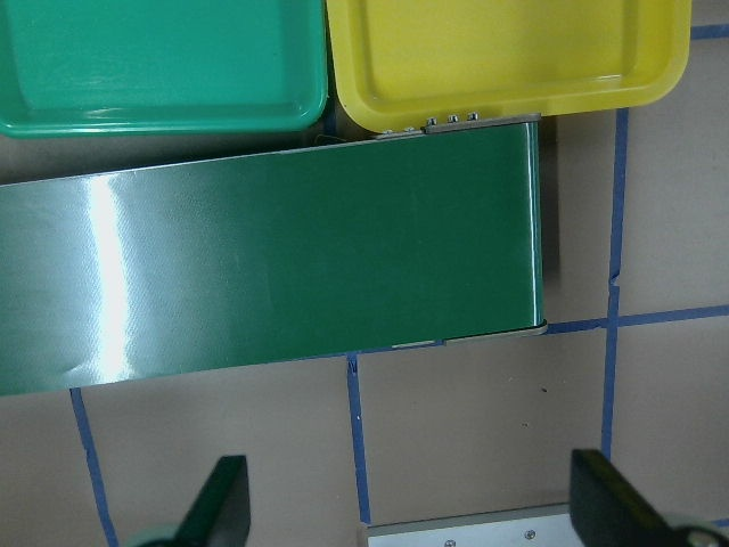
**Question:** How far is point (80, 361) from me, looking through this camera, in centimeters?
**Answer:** approximately 38cm

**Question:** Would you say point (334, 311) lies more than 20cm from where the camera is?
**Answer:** yes

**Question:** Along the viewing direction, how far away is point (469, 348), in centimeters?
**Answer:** approximately 48cm

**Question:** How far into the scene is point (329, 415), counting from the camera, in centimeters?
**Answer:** approximately 48cm

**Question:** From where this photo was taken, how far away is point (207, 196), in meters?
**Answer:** approximately 0.36m

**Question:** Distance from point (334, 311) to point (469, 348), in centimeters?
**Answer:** approximately 15cm

